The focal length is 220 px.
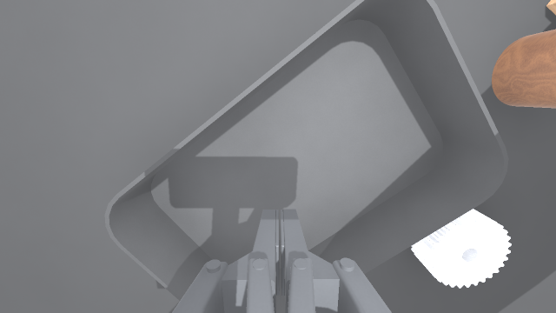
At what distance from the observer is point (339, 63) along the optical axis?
0.14 meters

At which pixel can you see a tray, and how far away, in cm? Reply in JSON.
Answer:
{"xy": [324, 152], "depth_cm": 14.9}

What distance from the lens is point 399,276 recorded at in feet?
0.59

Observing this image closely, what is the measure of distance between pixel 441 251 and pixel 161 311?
0.22m

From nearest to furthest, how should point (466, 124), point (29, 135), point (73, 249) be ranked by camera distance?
1. point (466, 124)
2. point (29, 135)
3. point (73, 249)

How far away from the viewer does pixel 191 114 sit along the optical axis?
14.4cm

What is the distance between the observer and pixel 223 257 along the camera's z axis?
0.17 metres

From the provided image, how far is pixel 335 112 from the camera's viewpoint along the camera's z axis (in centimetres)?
14.2

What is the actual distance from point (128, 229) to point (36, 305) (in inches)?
5.76

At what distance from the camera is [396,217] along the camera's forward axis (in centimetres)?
14.1

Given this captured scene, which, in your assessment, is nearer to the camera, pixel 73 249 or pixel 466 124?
pixel 466 124

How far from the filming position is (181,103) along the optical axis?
142mm

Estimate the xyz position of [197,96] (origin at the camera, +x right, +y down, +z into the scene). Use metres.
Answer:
(-0.050, -0.038, 0.141)

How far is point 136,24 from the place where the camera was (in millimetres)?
129

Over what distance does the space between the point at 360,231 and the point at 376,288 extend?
0.07 metres

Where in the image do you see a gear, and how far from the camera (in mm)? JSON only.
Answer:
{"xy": [460, 238], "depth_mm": 146}

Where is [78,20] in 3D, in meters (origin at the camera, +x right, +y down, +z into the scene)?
(-0.114, -0.078, 0.128)

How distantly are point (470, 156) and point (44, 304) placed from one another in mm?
326

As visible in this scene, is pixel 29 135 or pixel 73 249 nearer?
pixel 29 135
